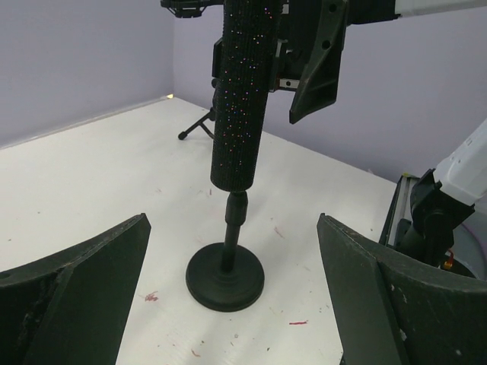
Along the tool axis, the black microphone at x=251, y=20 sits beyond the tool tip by 0.13 metres.
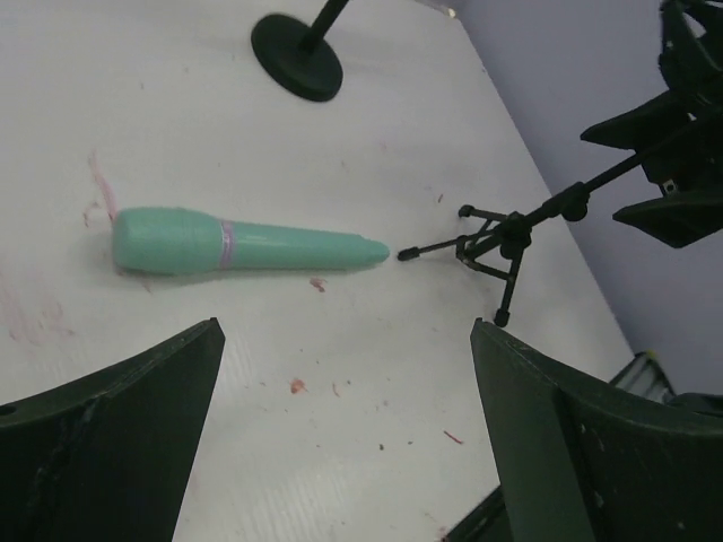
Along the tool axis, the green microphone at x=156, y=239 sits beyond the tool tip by 0.11 metres.
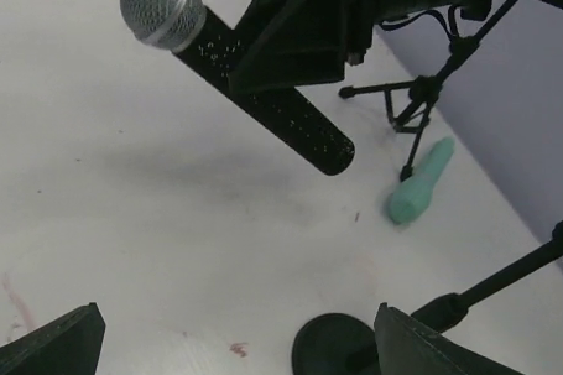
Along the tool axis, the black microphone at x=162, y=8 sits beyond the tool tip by 0.22 metres.
